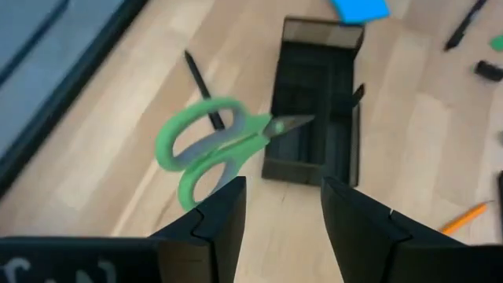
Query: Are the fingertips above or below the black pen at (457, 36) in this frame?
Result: The fingertips appear below the black pen at (457, 36) in the frame.
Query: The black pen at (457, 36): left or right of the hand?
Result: right
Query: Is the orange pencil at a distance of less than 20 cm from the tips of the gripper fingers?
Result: No.
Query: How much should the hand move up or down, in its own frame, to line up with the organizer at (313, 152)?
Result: You'd move 6.0 cm down.
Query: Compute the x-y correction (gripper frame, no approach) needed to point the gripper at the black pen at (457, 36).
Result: Go 28.3 cm right and 7.8 cm up.
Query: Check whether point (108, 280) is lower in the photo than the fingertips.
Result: Yes.
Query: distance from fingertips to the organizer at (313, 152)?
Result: Looks like 20.9 cm.
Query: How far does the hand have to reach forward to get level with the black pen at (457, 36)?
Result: 30.1 cm.
